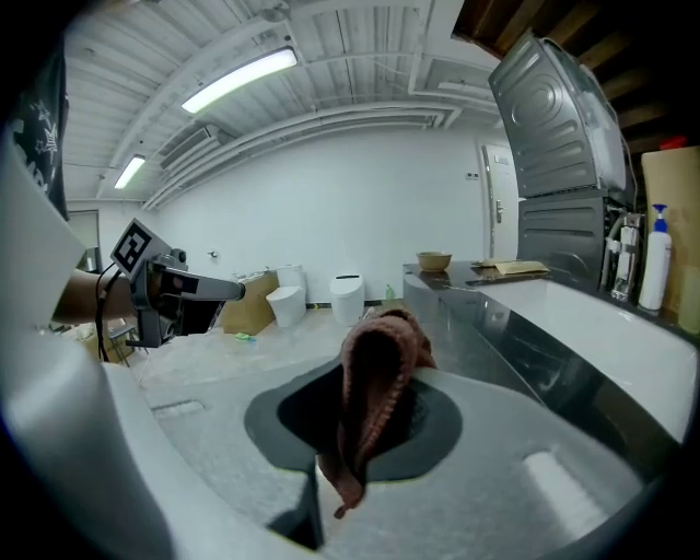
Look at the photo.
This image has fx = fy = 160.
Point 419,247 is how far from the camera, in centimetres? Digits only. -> 221.8
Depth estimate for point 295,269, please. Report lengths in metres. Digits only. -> 2.255
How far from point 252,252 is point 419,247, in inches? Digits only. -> 101.7
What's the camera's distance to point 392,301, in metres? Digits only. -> 2.299
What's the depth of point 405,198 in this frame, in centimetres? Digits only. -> 209.2
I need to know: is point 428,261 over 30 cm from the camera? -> Yep.
